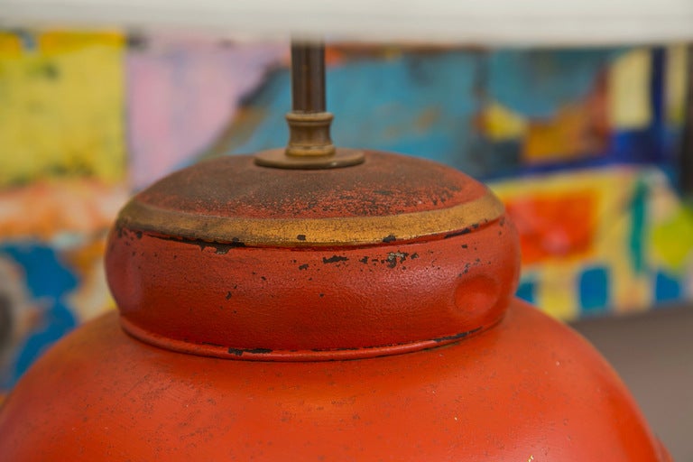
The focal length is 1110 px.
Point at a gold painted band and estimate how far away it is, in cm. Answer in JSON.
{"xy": [312, 226], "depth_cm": 39.9}
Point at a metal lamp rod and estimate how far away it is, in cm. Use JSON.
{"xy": [308, 78], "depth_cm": 44.3}
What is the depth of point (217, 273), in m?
0.402
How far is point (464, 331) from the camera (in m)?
0.420
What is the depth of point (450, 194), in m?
0.424
